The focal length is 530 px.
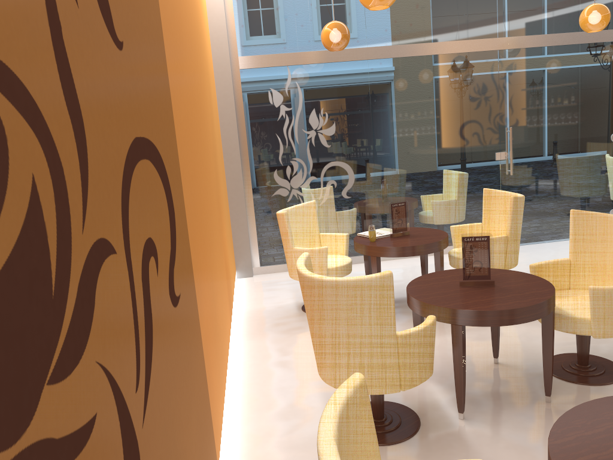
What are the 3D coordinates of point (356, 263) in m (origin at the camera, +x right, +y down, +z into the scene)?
(0.64, 0.43, 6.80)

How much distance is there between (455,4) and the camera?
6.39 metres

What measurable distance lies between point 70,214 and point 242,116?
18.4 feet

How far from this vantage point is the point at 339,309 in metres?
2.65

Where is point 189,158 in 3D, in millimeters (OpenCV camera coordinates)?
(-611, -374, 2772)

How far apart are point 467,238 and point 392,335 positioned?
0.96 m

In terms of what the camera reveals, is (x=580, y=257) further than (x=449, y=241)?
No

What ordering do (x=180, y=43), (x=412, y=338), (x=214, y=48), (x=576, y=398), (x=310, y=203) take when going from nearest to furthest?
(x=412, y=338), (x=180, y=43), (x=576, y=398), (x=310, y=203), (x=214, y=48)

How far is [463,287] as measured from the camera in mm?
3292

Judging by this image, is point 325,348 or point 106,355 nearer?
point 106,355

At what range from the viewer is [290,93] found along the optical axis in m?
6.36

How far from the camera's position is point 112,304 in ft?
3.60

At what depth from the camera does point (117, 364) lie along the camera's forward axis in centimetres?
109

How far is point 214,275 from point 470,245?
1654mm

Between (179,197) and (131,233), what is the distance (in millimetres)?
927

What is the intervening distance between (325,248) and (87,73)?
3778 millimetres

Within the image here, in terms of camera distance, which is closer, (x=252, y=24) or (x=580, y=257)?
(x=580, y=257)

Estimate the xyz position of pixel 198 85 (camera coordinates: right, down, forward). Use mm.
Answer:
(-776, -1038, 3813)

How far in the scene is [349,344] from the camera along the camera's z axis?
269cm

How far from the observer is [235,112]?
624 centimetres

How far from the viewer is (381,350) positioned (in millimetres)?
2657

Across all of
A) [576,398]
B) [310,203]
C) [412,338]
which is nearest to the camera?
[412,338]

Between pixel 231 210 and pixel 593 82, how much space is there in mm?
4848
